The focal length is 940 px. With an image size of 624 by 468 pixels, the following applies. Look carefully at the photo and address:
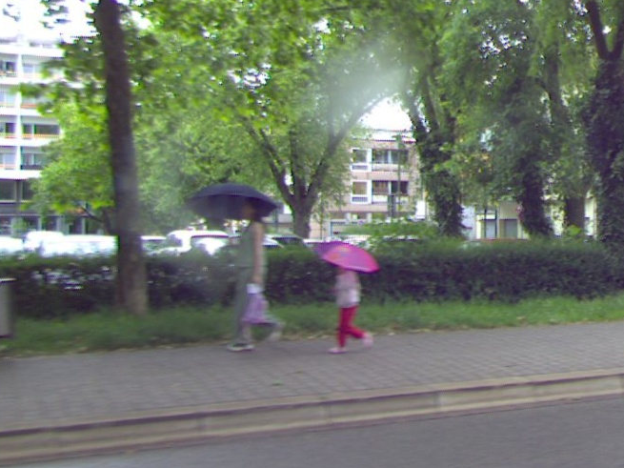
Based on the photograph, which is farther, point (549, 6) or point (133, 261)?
point (549, 6)

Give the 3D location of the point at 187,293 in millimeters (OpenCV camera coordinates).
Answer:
(-1750, 836, 14855)

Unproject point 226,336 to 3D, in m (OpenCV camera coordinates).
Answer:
(-0.85, 1.06, 10.63)

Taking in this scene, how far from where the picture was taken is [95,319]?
11670 millimetres

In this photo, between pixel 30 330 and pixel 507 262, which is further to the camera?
pixel 507 262

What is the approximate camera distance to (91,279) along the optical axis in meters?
14.3

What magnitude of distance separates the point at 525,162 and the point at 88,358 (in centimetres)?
1373

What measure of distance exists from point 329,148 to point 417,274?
94.6 feet

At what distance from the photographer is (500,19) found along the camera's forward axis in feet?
67.7

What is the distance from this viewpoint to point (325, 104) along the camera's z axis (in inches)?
1644

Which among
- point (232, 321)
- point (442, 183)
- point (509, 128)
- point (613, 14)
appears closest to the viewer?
point (232, 321)

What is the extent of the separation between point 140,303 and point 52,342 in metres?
2.15

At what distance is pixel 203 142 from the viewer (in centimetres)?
4776

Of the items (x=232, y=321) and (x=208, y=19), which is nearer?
(x=232, y=321)

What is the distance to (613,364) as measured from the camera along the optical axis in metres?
8.99

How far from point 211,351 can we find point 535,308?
5.05 metres

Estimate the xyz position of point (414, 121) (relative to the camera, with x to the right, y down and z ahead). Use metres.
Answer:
(3.27, -3.41, 29.77)

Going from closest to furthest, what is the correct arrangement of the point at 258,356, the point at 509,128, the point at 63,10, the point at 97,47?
the point at 258,356
the point at 97,47
the point at 63,10
the point at 509,128

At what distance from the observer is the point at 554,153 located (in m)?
20.2

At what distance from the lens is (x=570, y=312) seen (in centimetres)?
1270

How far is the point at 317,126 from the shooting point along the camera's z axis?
45994mm

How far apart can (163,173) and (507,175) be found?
3981 cm

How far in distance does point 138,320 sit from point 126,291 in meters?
1.64
